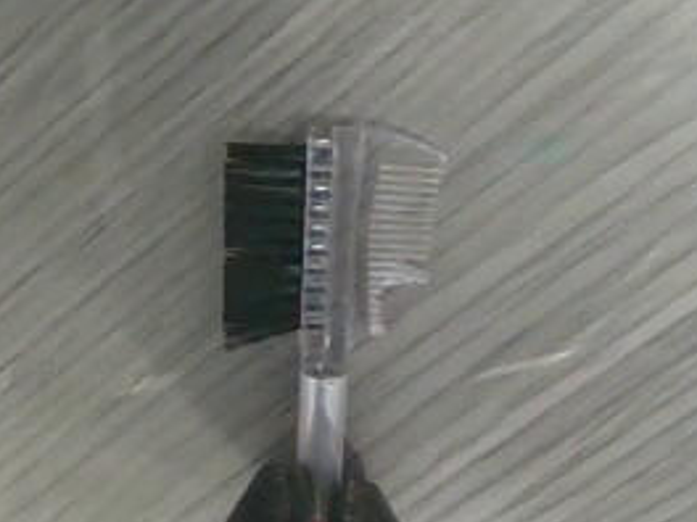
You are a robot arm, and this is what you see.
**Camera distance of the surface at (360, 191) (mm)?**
131

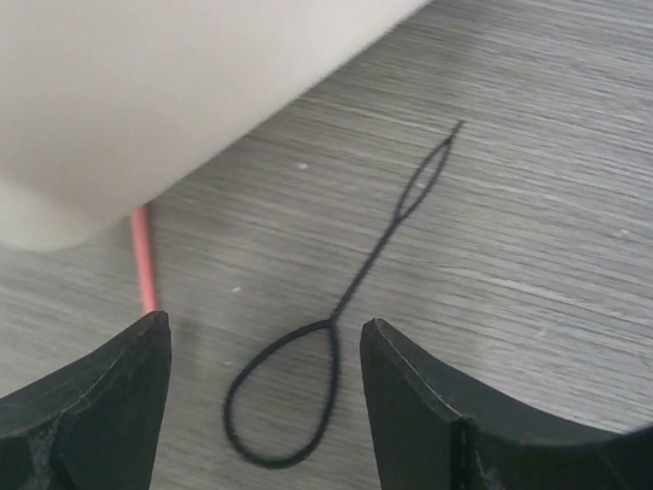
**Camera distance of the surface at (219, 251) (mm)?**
187

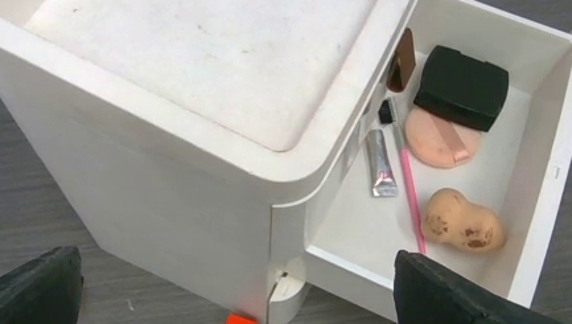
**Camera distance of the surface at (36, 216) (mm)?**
503

